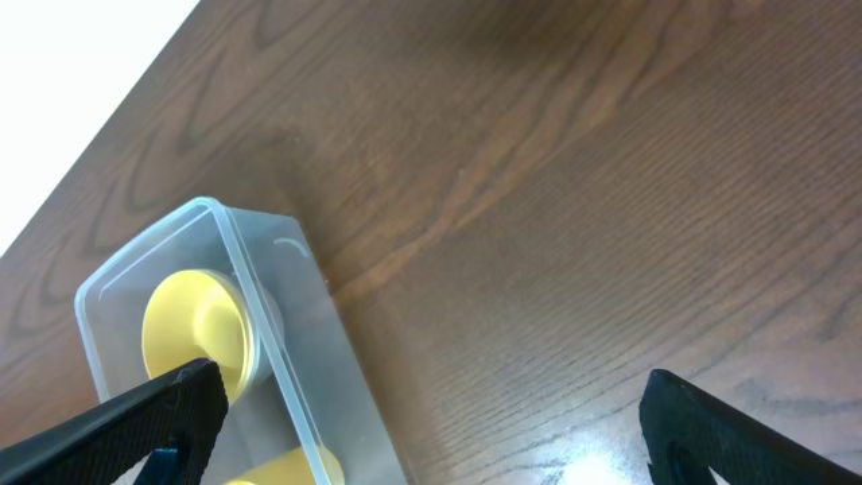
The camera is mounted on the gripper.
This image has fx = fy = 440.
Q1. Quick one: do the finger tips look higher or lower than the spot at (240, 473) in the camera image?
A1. The finger tips are higher in the camera image.

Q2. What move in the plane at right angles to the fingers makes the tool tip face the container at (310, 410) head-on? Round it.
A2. Shift it 8 cm left and 15 cm down.

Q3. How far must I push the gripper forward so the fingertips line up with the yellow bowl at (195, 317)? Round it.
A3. Around 23 cm forward.

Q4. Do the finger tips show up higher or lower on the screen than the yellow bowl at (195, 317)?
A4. In the picture, the finger tips appear lower than the yellow bowl at (195, 317).

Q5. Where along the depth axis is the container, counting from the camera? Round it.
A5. Looks like 29 cm.

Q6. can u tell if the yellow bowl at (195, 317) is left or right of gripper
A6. Left for the yellow bowl at (195, 317).

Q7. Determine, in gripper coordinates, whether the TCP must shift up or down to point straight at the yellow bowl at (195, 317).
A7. You'd move down.

